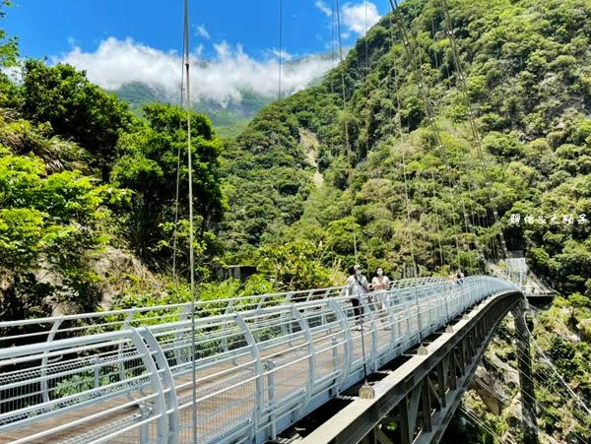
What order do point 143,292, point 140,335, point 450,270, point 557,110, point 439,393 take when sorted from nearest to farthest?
point 140,335 < point 439,393 < point 143,292 < point 450,270 < point 557,110

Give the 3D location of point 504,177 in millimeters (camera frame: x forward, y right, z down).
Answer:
(60838, 27923, -5920)

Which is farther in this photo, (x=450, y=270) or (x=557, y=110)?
(x=557, y=110)

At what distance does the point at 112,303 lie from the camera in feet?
38.1

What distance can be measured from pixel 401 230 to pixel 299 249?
3337 cm

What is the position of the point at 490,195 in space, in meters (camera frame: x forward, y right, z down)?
(50.11, 21.38, -2.93)

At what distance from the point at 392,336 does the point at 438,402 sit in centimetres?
336

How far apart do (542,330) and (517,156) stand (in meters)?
32.9

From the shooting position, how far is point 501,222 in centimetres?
5502

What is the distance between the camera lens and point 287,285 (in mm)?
17387

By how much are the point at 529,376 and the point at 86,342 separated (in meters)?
37.8

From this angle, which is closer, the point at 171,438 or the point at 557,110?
the point at 171,438

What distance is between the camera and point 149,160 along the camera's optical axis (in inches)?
716

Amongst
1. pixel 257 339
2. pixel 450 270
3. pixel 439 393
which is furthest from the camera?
pixel 450 270

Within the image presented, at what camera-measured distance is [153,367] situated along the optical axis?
2521 mm

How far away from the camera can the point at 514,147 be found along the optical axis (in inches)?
2571

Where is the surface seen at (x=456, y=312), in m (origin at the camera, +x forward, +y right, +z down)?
(12.40, 4.37, 2.46)

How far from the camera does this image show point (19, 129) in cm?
1069

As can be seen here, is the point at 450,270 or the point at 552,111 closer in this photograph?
the point at 450,270

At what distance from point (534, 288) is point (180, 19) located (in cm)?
5248

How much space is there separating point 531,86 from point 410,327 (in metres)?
75.4

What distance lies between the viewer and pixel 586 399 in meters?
34.1

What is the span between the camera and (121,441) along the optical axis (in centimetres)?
277
